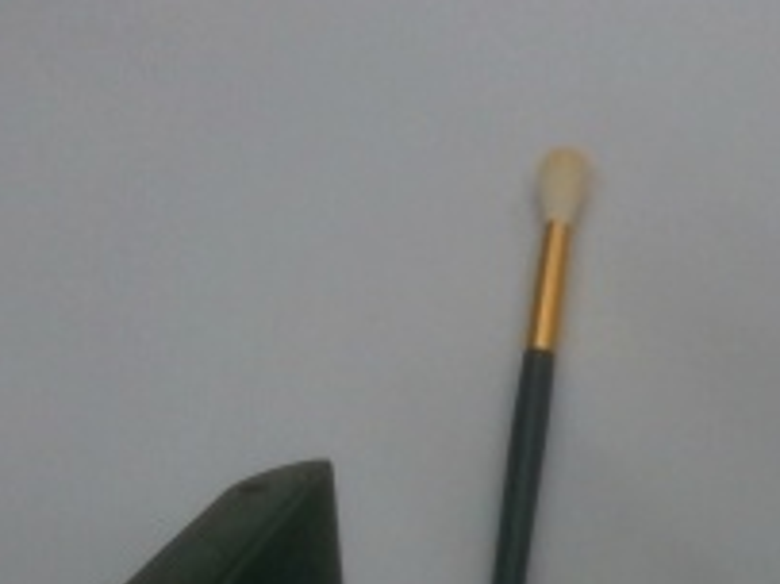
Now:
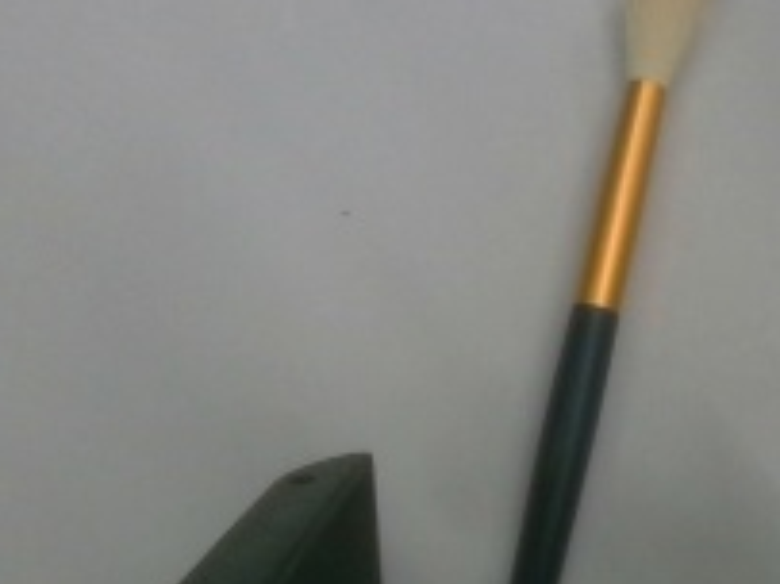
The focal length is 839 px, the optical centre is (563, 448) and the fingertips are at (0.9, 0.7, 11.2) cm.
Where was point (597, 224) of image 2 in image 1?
[534, 301]
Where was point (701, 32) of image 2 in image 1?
[589, 194]
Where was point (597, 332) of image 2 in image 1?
[539, 368]
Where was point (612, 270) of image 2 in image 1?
[548, 329]
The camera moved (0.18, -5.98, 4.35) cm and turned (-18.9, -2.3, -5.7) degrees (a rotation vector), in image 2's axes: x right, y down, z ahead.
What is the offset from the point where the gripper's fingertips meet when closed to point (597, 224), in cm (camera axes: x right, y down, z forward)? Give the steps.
In image 1: (534, 301)
Lens distortion: small
Without the rotation = (534, 301) rotated by (18.9, 2.3, 5.7) degrees = (598, -14)
Parallax in y = -14 - 224 = -238 px
Pixels from centre = -14 - 448 = -462 px
Depth = (focal length × move down - pixels from centre × move ahead) / parallax = (839 × (-5.98) - (-462) × 4.35) / (-238) = (-5017.22 - (-2009.7)) / (-238) = -3007.52 / (-238) = 12.6 cm
Right of the camera = (x - centre x) × depth / focal length = (597 - 563) × 12.6 / 839 = 0.5 cm
Down from the camera = (y - centre y) × depth / focal length = (224 - 448) × 12.6 / 839 = -3.4 cm
From the fingertips = (right, down, depth) - fingertips = (0.5, -3.4, 12.6) - (0.9, 0.7, 11.2) = (-0.4, -4.1, 1.4) cm
Would the fingertips close on that exact spot? no
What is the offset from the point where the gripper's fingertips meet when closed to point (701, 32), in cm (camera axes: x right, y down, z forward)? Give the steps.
In image 1: (589, 194)
Lens distortion: small
Without the rotation = (589, 194) rotated by (18.9, 2.3, 5.7) degrees = (676, -150)
Parallax in y = -150 - 32 = -182 px
Pixels from centre = -150 - 448 = -598 px
Depth = (focal length × move down - pixels from centre × move ahead) / parallax = (839 × (-5.98) - (-598) × 4.35) / (-182) = (-5017.22 - (-2601.3)) / (-182) = -2415.92 / (-182) = 13.3 cm
Right of the camera = (x - centre x) × depth / focal length = (701 - 563) × 13.3 / 839 = 2.2 cm
Down from the camera = (y - centre y) × depth / focal length = (32 - 448) × 13.3 / 839 = -6.6 cm
From the fingertips = (right, down, depth) - fingertips = (2.2, -6.6, 13.3) - (0.9, 0.7, 11.2) = (1.3, -7.3, 2.1) cm
Would the fingertips close on that exact spot? no
